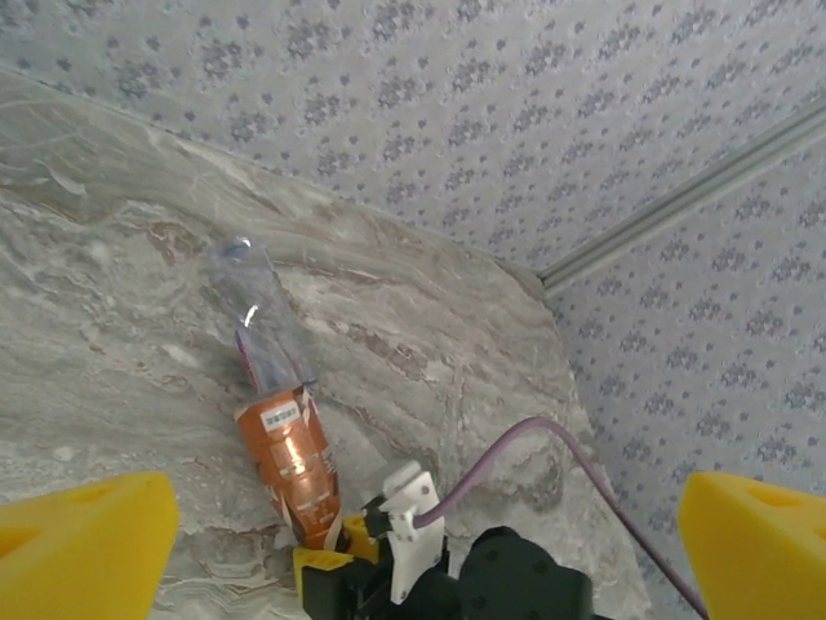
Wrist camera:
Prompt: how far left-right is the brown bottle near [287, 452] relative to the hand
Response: 0.099 meters left.

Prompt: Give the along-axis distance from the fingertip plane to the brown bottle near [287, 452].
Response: 0.215 meters.

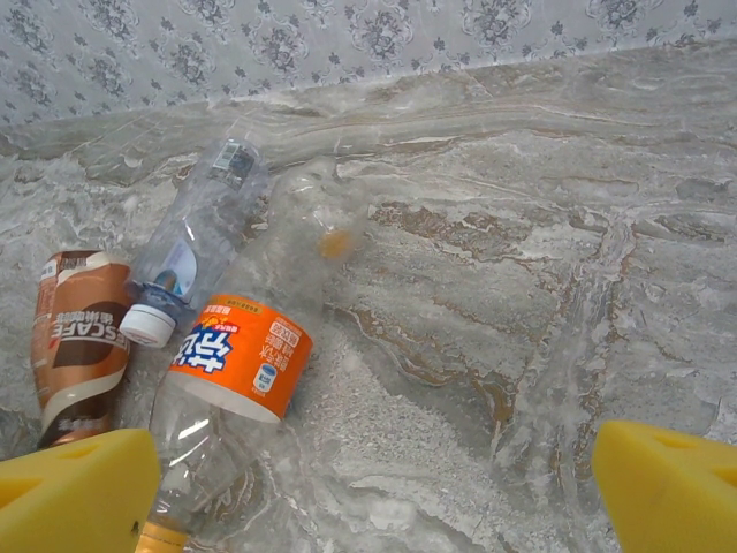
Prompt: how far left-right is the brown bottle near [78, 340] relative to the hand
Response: 0.187 meters left.

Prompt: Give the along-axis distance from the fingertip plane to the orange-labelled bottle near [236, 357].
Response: 0.124 meters.

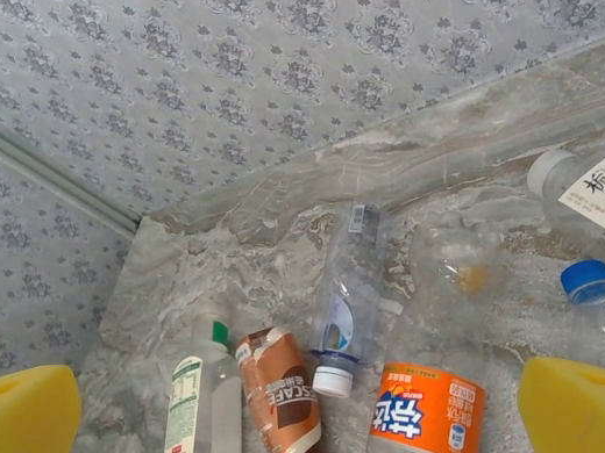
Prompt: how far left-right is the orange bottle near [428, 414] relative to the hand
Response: 0.084 meters right.

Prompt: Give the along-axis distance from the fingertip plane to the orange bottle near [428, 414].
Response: 0.131 meters.

